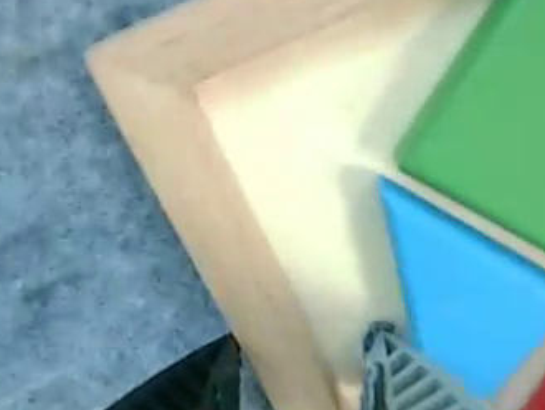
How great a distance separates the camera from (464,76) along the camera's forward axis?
0.097 metres

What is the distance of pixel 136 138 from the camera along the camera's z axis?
4.09 inches

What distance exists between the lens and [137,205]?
116 mm

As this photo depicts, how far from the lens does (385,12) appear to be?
0.101 metres

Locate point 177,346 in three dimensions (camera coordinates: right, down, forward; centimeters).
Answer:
(-1.6, 2.4, 12.6)

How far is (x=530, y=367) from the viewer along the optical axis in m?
0.122

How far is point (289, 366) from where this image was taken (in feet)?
0.386

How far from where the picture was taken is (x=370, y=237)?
114 millimetres

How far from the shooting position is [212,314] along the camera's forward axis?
12.3cm

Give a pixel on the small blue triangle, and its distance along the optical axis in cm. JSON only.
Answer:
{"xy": [469, 293], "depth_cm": 11.2}

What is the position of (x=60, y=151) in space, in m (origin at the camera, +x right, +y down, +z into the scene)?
(-0.032, -0.008, 0.113)

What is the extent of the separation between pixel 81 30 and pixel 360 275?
0.180 feet

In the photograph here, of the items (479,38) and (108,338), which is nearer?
(479,38)

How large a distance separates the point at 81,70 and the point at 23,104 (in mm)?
10

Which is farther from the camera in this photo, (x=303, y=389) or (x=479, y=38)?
(x=303, y=389)

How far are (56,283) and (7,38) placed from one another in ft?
0.128

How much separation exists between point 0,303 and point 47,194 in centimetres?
2.2
